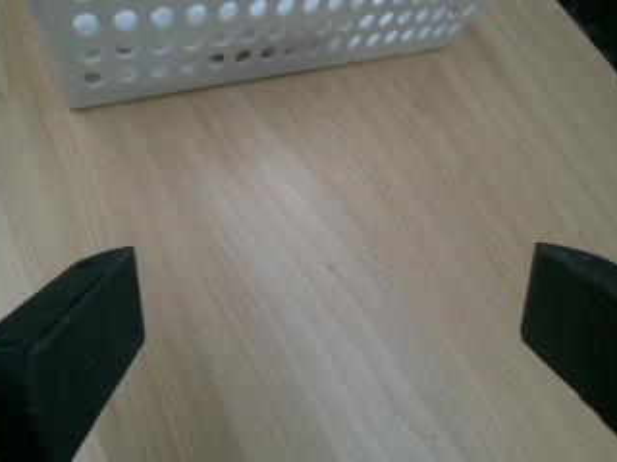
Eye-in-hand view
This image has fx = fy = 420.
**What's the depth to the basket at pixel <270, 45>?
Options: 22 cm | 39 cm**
22 cm

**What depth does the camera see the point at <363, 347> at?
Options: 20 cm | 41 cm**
20 cm

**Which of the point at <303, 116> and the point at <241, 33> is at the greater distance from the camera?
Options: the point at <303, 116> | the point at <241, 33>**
the point at <303, 116>

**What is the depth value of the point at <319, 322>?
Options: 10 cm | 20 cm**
20 cm

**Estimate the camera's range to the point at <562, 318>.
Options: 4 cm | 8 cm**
8 cm

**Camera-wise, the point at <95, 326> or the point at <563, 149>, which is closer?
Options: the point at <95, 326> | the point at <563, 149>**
the point at <95, 326>

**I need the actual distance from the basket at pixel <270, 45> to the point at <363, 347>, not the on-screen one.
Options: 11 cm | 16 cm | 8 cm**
16 cm

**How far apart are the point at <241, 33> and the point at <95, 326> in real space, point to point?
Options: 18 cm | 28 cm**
18 cm

